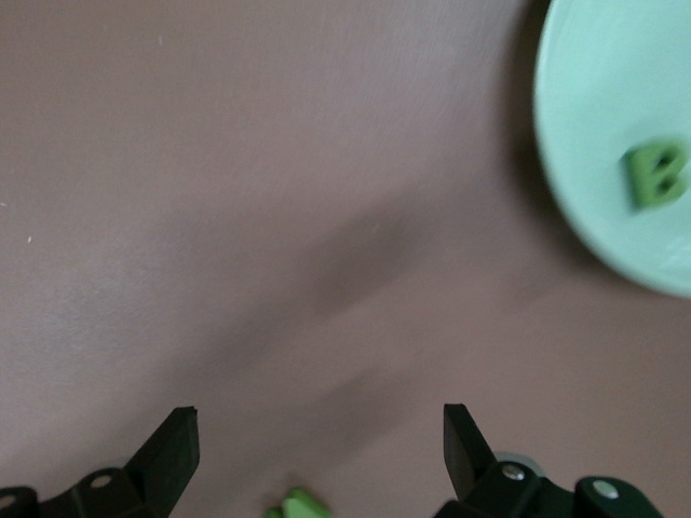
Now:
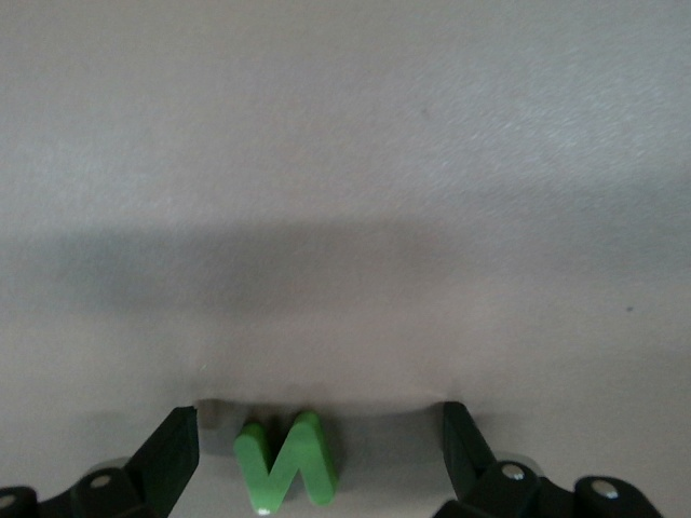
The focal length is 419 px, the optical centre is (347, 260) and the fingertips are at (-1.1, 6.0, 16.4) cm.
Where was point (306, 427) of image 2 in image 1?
[298, 503]
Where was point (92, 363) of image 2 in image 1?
out of view
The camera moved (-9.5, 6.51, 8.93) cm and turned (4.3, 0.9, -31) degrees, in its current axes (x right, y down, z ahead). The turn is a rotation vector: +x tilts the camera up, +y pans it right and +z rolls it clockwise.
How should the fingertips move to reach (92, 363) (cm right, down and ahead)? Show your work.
Same point in image 1: out of view, so can't triangulate
Estimated depth ≈ 15.2 cm
Right of the camera ≈ -9.4 cm
Down from the camera ≈ 3.8 cm
From the fingertips = (right, down, depth) − fingertips = (-9.4, 3.8, 15.2) − (-1.1, 6.0, 16.4) = (-8.3, -2.2, -1.2) cm
Would the fingertips close on that exact spot? no
